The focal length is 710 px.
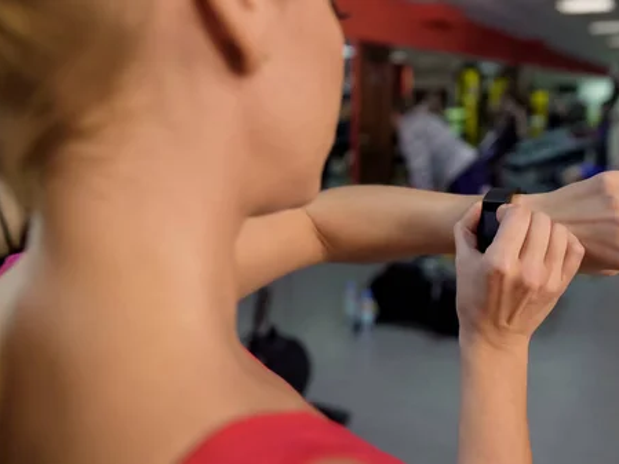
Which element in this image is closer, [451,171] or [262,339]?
[262,339]

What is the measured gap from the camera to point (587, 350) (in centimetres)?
299

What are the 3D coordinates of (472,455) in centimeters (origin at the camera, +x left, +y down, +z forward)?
(-13, 18, 57)

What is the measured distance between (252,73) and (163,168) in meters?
0.09

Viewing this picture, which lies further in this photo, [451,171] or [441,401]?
[451,171]

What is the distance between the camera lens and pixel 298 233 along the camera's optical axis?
79 centimetres

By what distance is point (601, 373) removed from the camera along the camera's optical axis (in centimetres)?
272

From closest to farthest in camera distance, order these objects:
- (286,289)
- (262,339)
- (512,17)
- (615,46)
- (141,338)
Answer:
(141,338), (262,339), (286,289), (512,17), (615,46)

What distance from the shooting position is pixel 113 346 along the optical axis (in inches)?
18.6

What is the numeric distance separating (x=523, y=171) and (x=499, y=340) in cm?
754

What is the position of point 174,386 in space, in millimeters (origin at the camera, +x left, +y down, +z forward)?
(89, 102, 470)

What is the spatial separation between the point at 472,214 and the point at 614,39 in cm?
1318

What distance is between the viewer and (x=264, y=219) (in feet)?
2.43

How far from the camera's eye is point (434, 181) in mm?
4172

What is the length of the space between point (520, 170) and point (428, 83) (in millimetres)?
5364

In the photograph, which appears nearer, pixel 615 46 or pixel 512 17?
pixel 512 17

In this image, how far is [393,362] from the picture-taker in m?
2.97

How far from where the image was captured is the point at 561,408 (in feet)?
7.88

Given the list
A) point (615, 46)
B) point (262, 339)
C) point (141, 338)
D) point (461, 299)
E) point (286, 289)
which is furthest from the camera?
point (615, 46)

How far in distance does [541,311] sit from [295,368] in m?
1.83

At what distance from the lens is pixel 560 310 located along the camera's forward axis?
3.57m

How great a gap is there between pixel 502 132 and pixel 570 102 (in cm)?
1274

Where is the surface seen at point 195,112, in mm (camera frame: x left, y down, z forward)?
(79, -83, 490)
